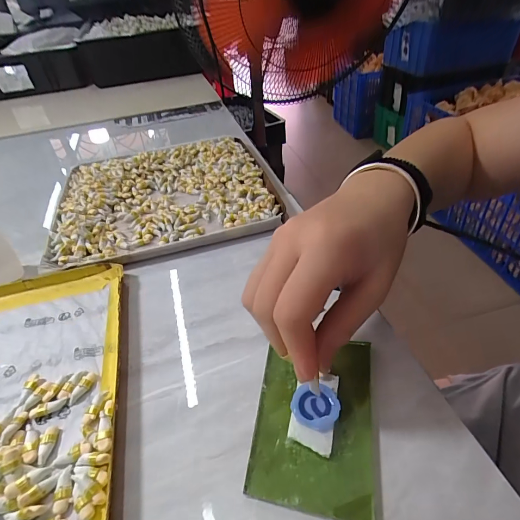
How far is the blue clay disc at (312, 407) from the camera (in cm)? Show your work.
Opposite edges: (290, 407), (340, 407)
Real size ≈ 3.0 cm
Size in the image = 340 - 290 = 50 px
Focal length ≈ 350 px
Depth = focal length * real size / size in the image = 350 * 3.0 / 50 = 21.0 cm
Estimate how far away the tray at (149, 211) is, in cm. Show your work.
Opposite edges: (49, 233), (282, 185)
Real size ≈ 27.8 cm
Size in the image = sqrt((282 - 49)^2 + (233 - 185)^2) = 238 px
Depth = focal length * real size / size in the image = 350 * 27.8 / 238 = 40.9 cm
